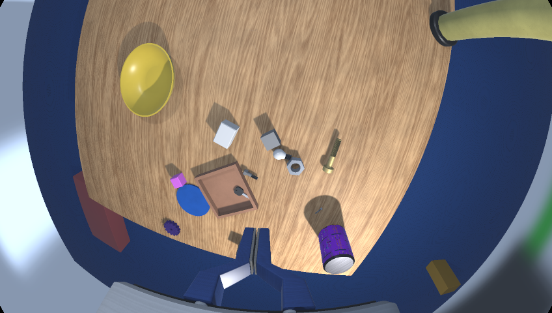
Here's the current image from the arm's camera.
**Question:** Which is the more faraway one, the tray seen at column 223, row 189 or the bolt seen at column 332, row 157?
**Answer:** tray

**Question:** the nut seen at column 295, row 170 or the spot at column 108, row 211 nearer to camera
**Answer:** nut seen at column 295, row 170

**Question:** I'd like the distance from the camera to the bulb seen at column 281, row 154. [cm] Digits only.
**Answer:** 38.4

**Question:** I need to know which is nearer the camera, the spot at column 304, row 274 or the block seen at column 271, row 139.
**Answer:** block seen at column 271, row 139

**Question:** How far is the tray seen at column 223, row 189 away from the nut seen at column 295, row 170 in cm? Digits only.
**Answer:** 17.3

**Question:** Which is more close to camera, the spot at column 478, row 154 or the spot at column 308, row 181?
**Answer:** spot at column 308, row 181

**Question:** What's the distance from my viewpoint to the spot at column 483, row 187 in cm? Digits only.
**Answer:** 123.1

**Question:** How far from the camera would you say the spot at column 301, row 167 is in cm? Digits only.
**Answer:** 39.4

